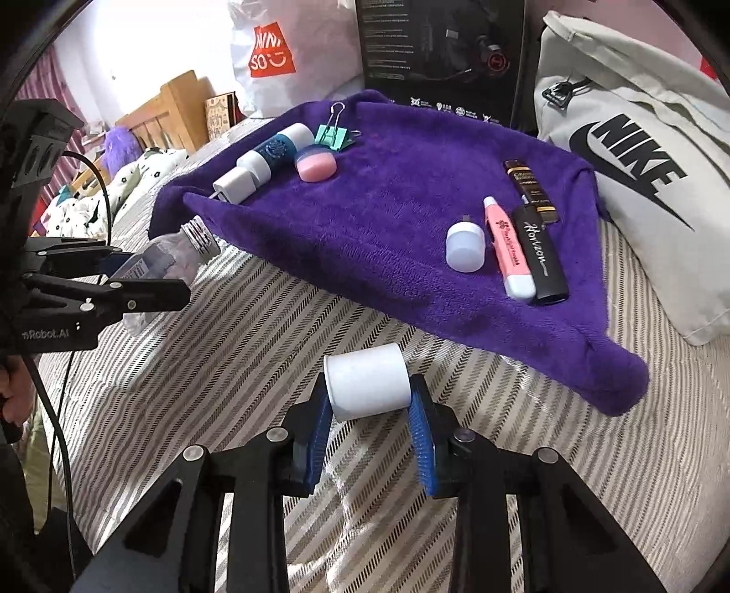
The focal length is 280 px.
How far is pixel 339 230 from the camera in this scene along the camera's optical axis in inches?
7.39

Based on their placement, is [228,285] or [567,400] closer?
[567,400]

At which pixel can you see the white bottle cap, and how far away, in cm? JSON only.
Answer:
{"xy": [367, 383], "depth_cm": 10.4}

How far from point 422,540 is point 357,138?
0.340 m

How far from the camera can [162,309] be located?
12.7cm

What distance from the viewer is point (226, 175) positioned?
207 mm

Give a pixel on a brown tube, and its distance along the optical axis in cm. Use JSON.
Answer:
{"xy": [529, 183], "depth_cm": 19.0}

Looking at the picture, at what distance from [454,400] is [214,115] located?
3.038ft

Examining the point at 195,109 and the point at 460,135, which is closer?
the point at 460,135

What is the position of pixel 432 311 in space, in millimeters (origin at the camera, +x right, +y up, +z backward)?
(29, 0, -131)

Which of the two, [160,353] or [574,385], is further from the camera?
[160,353]

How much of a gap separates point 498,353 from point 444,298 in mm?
46

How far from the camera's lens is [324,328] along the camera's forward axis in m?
0.155

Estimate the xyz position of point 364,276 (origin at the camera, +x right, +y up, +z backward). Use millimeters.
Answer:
(-3, 17, -138)

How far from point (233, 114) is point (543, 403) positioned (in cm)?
88.7

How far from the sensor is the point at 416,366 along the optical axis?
139 millimetres

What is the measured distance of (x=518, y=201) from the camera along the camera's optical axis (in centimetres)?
19.2

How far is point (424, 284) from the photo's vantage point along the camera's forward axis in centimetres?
12.3

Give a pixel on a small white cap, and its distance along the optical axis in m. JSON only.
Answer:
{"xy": [466, 247], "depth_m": 0.148}

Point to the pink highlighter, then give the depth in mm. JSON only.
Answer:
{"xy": [509, 249], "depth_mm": 153}

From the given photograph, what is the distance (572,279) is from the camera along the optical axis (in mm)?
134
